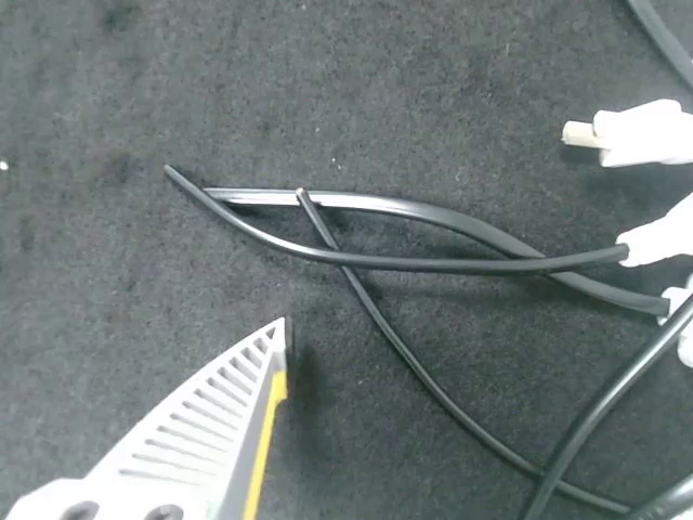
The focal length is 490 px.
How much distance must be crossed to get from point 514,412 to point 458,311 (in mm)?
30

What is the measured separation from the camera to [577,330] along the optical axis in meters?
0.132

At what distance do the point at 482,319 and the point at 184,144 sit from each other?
0.094m

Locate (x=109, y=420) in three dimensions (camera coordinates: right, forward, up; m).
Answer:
(-0.059, 0.131, -0.044)

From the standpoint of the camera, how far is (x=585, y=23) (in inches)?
5.47

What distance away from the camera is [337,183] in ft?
0.444

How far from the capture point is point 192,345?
0.132m

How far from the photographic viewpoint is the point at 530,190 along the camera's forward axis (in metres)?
0.135

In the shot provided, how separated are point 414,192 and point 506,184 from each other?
0.99 inches

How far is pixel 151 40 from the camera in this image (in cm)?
13.8

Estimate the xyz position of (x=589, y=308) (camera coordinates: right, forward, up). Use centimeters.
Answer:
(6.8, 13.3, -1.5)

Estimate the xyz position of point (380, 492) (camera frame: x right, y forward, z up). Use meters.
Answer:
(0.012, 0.129, -0.062)

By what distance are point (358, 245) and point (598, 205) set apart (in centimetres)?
6.6

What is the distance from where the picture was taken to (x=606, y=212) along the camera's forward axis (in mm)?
135

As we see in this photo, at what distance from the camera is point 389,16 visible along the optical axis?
0.139 meters

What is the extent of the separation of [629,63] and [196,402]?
0.143m

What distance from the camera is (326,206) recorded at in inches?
5.23

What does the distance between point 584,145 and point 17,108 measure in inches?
6.16
